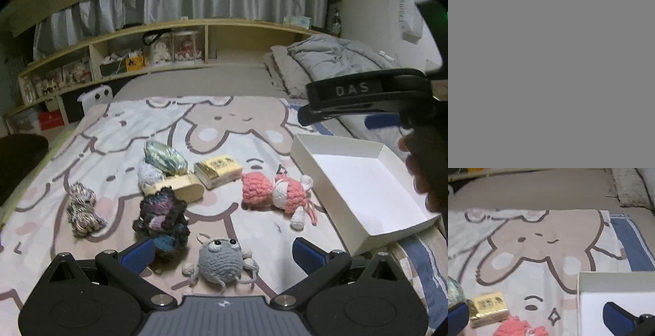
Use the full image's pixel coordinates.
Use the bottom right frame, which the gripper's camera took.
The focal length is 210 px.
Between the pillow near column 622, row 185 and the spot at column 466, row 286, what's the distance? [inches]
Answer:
26.7 inches.
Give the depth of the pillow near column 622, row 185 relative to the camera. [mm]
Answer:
768 millimetres.
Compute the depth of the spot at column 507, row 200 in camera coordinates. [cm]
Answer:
80.3 centimetres.
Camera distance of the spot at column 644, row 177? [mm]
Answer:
688 millimetres.
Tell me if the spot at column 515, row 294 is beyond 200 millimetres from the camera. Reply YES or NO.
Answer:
YES.
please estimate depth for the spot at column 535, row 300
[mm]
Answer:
390 millimetres.
